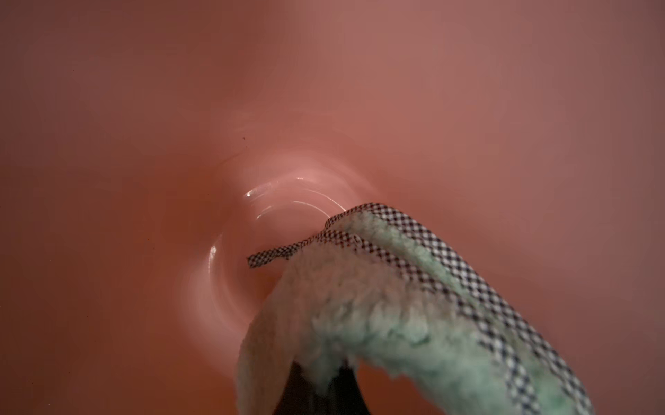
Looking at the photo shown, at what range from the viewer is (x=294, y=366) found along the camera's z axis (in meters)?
0.066

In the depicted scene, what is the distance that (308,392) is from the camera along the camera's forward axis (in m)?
0.058

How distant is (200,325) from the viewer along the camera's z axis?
146 millimetres

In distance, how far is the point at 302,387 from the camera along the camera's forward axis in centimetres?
5.9

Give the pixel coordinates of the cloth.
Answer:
(378, 305)
